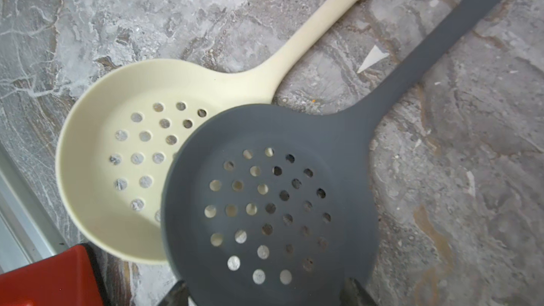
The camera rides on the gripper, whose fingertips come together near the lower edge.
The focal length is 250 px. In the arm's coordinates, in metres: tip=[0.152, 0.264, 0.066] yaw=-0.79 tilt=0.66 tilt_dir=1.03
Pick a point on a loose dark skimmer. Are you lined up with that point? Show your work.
Loose dark skimmer: pixel (270, 216)
Spot straight below the gripper: (277, 279)
Gap right in the image ≈ -0.004 m
Gap up in the image ≈ 0.024 m
Image right, in the arm's axes = (cos(yaw), sin(yaw)) = (cos(-0.79), sin(-0.79)) = (0.704, -0.710)
Image up, in the arm's axes = (-sin(yaw), cos(yaw)) = (0.710, 0.704)
Move = gap right * image right + gap up * image up = -0.004 * (0.704, -0.710) + 0.024 * (0.710, 0.704) = (0.014, 0.020) m
Target = tip + move = (0.152, 0.264) + (0.014, 0.020) = (0.166, 0.284) m
Distance to move = sqrt(0.014^2 + 0.020^2) = 0.024 m
Lined up (within 0.02 m)? 0.024 >= 0.02, so no
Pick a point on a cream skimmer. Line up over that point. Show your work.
Cream skimmer: pixel (115, 160)
Spot straight below the gripper: (277, 279)
Gap right in the image ≈ -0.088 m
Gap up in the image ≈ 0.051 m
Image right, in the arm's axes = (cos(yaw), sin(yaw)) = (cos(-0.79), sin(-0.79)) = (0.704, -0.710)
Image up, in the arm's axes = (-sin(yaw), cos(yaw)) = (0.710, 0.704)
Move = gap right * image right + gap up * image up = -0.088 * (0.704, -0.710) + 0.051 * (0.710, 0.704) = (-0.026, 0.098) m
Target = tip + move = (0.152, 0.264) + (-0.026, 0.098) = (0.126, 0.362) m
Distance to move = sqrt((-0.026)^2 + 0.098^2) = 0.101 m
Lined up already (within 0.02 m)? 0.101 >= 0.02, so no
